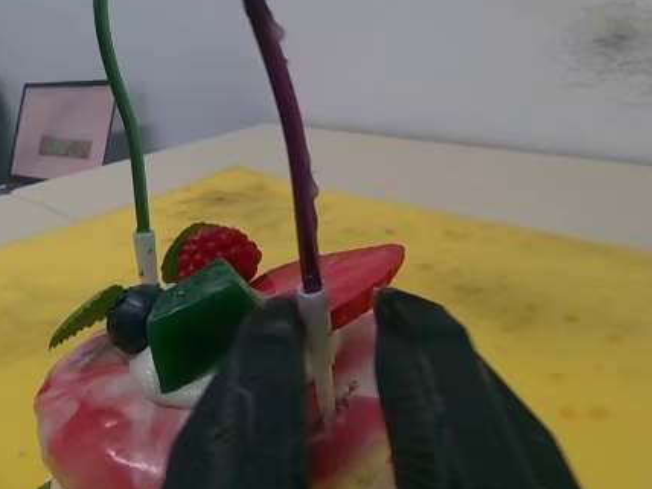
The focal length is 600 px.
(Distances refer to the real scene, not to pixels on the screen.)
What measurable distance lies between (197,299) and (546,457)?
2.61 inches

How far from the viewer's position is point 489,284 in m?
0.32

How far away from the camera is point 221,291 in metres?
0.11

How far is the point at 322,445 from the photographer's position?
4.12 inches

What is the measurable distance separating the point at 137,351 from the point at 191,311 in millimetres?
21

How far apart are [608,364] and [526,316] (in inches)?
1.83

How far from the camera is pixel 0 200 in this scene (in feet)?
1.85

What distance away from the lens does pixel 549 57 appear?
0.59 meters

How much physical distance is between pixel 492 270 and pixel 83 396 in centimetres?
25.5

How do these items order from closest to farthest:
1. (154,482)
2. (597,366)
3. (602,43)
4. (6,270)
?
1. (154,482)
2. (597,366)
3. (6,270)
4. (602,43)

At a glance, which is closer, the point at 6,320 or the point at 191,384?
the point at 191,384

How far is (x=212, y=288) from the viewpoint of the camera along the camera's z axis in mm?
111

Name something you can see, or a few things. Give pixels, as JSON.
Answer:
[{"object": "reddish-brown candle", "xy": [293, 134]}]

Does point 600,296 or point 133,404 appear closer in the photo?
point 133,404

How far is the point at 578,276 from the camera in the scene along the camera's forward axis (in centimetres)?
31.9

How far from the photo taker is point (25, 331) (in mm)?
293

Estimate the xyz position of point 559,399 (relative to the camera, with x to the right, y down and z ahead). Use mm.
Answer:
(87, 58, 225)

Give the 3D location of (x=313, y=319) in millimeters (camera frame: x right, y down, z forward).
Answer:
(-2, 12, 97)
